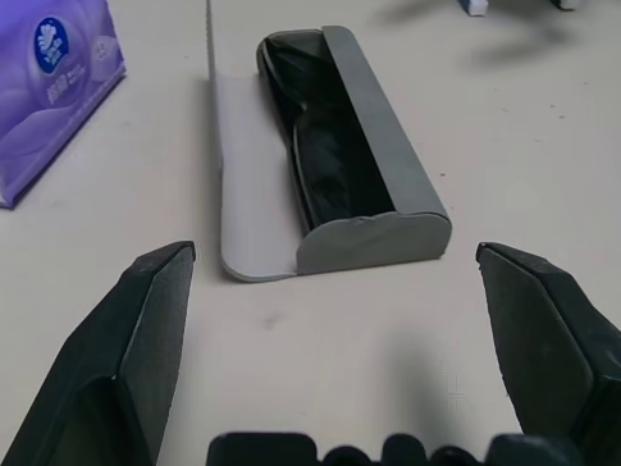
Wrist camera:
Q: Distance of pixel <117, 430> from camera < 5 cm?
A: no
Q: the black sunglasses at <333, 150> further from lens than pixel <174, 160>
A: no
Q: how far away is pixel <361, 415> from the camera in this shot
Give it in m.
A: 0.149 m
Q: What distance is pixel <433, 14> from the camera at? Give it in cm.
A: 35.4 cm
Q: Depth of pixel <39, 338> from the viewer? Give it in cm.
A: 16.8 cm
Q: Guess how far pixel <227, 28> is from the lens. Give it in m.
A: 0.340 m
